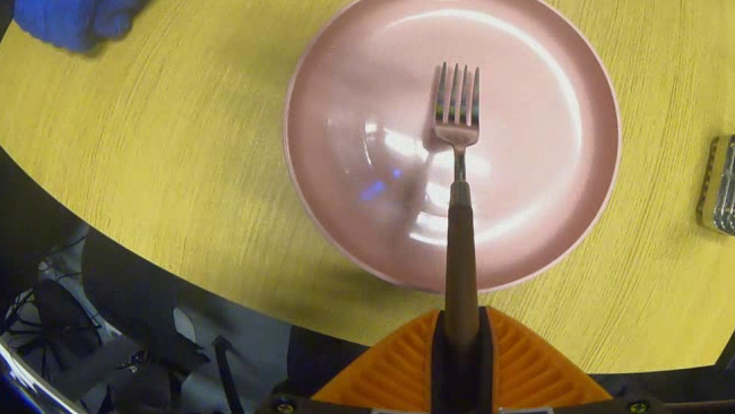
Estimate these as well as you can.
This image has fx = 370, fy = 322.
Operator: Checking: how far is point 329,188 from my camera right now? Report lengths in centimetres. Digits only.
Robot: 21.7
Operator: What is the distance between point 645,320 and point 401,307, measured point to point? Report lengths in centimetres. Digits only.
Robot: 22.3
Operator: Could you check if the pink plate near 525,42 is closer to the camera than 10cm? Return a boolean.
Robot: false
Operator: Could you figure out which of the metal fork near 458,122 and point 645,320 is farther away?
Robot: point 645,320
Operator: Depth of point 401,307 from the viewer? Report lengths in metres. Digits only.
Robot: 0.237
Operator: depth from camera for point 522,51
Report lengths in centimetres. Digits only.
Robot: 21.1
